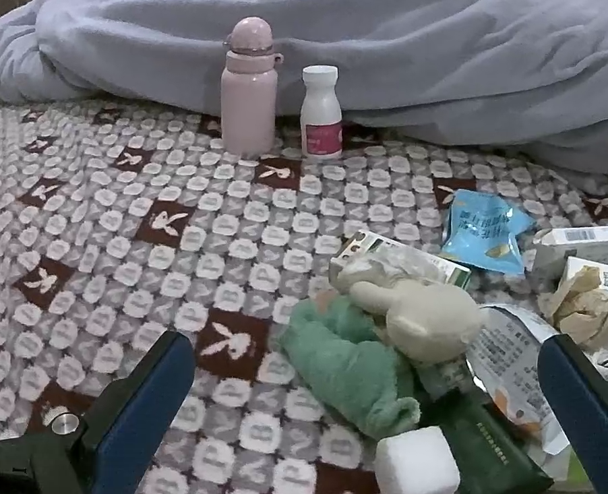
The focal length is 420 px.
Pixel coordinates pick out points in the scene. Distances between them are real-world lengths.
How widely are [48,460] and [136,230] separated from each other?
35.2cm

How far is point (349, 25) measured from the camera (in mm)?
443

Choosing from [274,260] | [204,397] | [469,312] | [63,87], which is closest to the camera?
[469,312]

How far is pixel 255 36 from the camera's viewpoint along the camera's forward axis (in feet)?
1.374

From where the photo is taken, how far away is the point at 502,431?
203 mm

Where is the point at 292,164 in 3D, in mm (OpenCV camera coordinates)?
(-14, -94, 469)

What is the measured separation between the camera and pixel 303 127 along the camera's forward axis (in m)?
0.477

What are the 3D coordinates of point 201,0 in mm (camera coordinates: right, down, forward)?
(-153, -335, 491)

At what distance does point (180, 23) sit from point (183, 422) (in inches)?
20.05

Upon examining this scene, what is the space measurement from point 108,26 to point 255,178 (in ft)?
1.272

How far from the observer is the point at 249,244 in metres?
0.379

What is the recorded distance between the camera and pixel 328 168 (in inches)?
18.32

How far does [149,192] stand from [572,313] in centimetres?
42.1

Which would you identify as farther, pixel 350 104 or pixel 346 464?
pixel 350 104

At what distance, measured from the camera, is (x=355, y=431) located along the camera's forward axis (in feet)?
0.792

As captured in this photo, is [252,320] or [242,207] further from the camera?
[242,207]

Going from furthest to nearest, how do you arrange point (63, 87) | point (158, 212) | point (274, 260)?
point (63, 87)
point (158, 212)
point (274, 260)

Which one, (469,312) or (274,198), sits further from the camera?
(274,198)

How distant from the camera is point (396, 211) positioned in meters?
0.419

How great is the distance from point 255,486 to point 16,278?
29.5 cm

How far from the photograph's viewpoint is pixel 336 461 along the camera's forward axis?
226 millimetres

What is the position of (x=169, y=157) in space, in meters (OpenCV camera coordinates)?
(-0.171, -0.109, 0.495)

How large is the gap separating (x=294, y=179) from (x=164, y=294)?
195 millimetres
